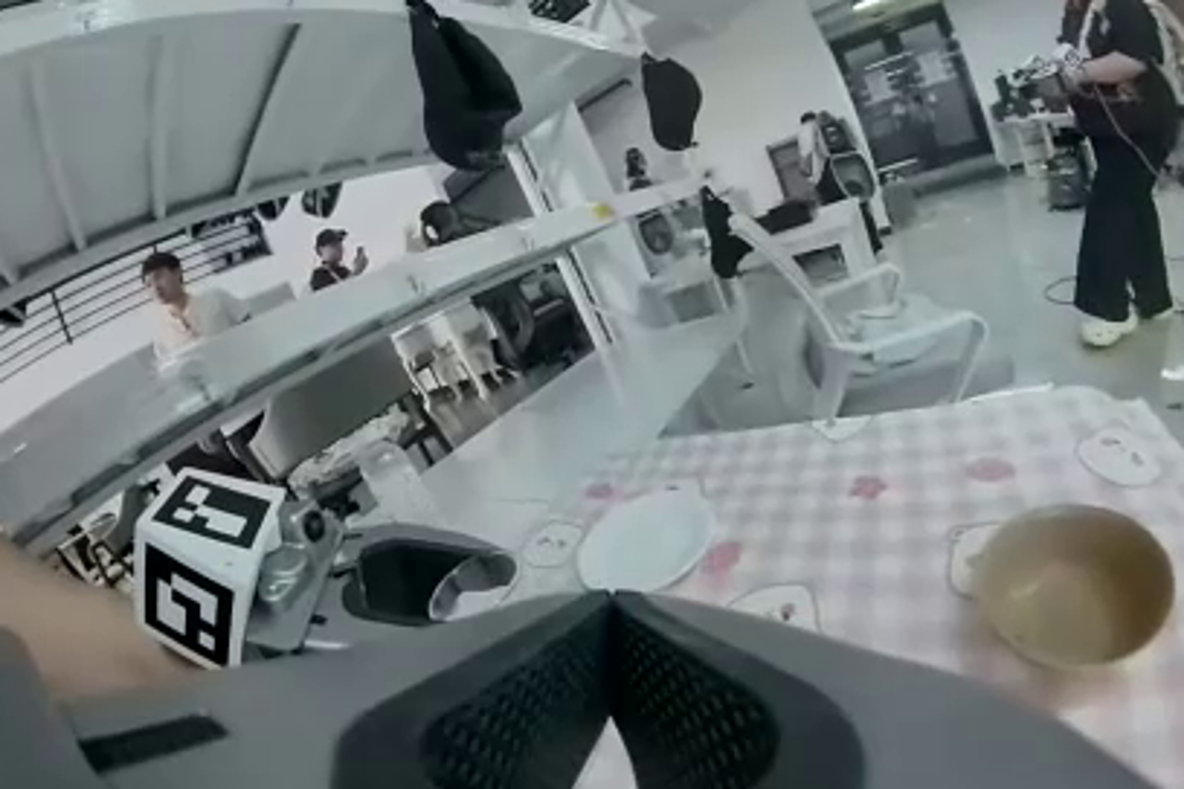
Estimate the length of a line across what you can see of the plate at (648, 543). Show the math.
True size: about 15.4 cm
Edges: (580, 568), (713, 519)
Size in the image = sqrt((713 - 580)^2 + (568 - 519)^2) = 142 px
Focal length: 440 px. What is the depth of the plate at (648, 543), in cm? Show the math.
Distance from the camera = focal length * true size / size in the image = 440 * 15.4 / 142 = 47.7 cm
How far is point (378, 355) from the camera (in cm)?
111.4
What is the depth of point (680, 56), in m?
4.006
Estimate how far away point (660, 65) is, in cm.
104.2
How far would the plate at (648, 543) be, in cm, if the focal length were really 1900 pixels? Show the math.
Distance from the camera = focal length * true size / size in the image = 1900 * 15.4 / 142 = 206.1 cm
